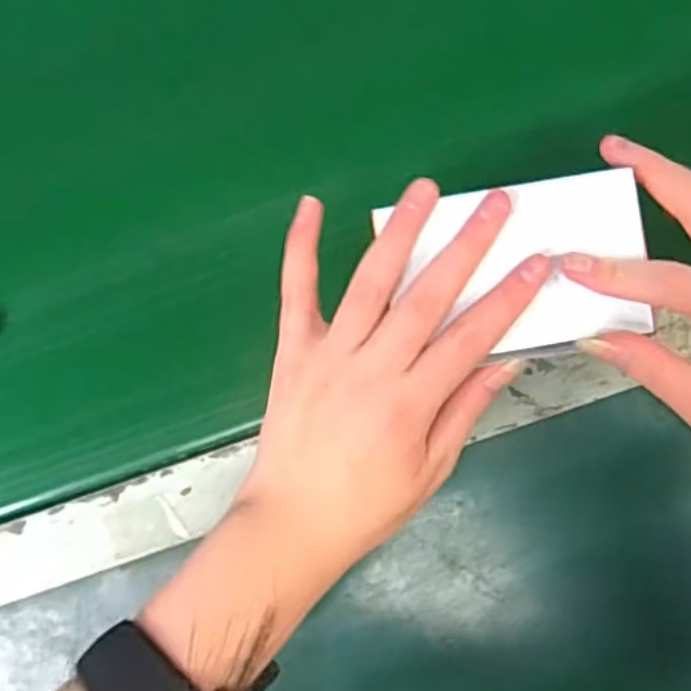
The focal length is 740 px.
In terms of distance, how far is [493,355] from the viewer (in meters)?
0.271

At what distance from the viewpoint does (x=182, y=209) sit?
0.429 metres

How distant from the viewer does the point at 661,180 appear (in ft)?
0.827

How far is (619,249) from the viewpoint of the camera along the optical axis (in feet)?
0.843

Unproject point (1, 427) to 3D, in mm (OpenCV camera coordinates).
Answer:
(-173, 41, 447)

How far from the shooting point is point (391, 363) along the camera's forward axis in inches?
10.63

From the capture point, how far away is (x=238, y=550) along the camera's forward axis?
0.292m

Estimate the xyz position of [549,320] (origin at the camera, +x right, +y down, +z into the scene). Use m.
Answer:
(0.078, -0.010, 0.268)

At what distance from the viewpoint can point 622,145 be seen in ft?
0.853

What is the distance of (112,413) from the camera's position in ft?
1.432

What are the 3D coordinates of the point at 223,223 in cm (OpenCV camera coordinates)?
(-6.0, -6.8, 42.5)

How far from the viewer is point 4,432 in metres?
0.446

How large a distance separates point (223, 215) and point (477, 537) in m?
0.218

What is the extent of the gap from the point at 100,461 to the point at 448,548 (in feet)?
0.627

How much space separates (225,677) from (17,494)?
0.697 ft
